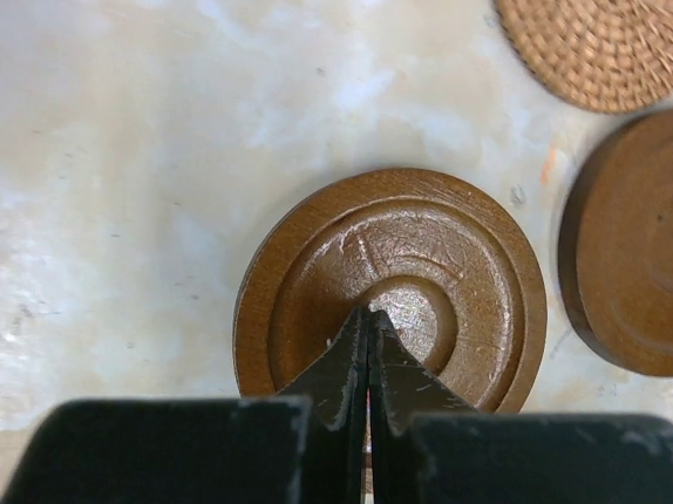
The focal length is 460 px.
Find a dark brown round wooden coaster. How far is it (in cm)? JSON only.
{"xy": [648, 222], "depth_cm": 17.8}
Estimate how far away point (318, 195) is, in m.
0.141
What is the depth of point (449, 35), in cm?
15.4
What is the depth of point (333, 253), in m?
0.145
